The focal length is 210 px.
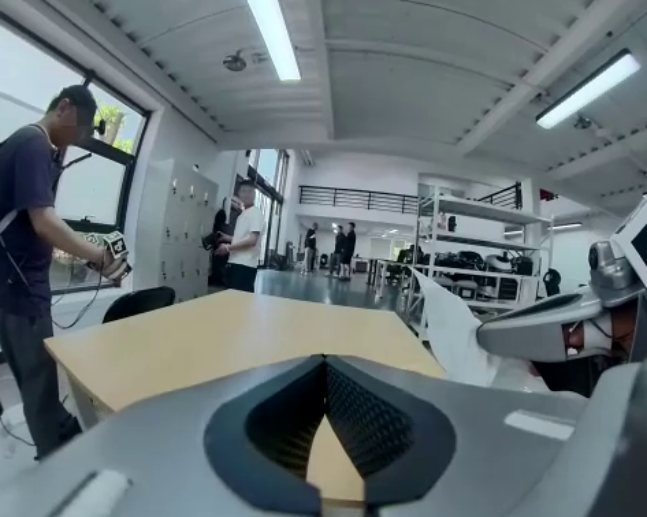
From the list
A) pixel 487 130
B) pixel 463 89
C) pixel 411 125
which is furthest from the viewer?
pixel 411 125

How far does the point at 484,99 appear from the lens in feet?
4.907

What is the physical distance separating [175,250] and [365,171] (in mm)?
4365

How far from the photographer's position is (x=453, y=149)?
2.516 metres

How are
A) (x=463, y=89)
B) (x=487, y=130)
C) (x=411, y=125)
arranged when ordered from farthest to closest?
(x=411, y=125)
(x=487, y=130)
(x=463, y=89)

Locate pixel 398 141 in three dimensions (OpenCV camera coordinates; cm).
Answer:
(105.6, -164.4, 257.6)

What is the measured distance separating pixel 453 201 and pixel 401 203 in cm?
258.9

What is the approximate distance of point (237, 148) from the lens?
2.884 meters

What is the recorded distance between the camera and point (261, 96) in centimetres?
202.0

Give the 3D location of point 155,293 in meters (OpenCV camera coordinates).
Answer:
(-0.841, 0.177, 0.860)

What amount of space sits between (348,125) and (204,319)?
2.869 m

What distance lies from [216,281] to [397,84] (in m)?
3.549

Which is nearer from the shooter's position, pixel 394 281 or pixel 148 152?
pixel 148 152

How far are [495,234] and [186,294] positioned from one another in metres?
5.199

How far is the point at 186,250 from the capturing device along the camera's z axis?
83.33 inches

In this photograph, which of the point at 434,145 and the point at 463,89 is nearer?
the point at 463,89

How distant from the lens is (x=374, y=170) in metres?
4.740

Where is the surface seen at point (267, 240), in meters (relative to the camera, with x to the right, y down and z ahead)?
(-1.365, -0.449, 4.911)

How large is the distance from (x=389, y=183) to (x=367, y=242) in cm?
150.6

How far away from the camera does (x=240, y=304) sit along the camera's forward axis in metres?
0.913

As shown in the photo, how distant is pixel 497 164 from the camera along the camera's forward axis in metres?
2.475

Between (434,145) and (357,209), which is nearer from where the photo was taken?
(434,145)

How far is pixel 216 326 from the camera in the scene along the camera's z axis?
2.041 ft
